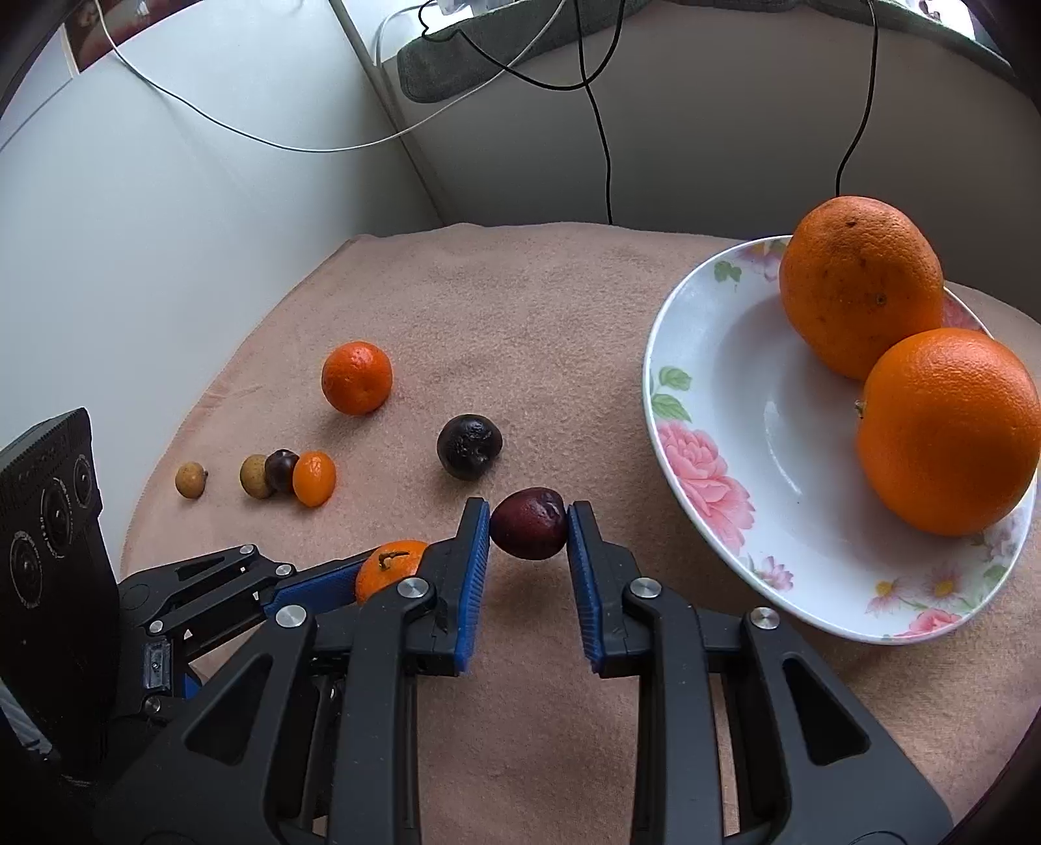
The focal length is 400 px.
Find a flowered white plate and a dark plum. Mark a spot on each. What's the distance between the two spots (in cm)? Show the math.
Flowered white plate: at (749, 424), depth ≈ 13.1 cm
Dark plum: at (529, 520), depth ≈ 11.4 cm
Offset across the image ≈ 8.6 cm
Depth offset = 13.1 − 11.4 = 1.7 cm
Straight-line distance = √(offset across the image² + depth offset²) = √(8.6² + 1.7²) = 8.8 cm
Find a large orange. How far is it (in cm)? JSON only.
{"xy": [844, 300], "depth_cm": 10.1}
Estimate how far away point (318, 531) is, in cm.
17.3
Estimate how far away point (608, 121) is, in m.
0.294
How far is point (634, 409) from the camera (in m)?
0.161
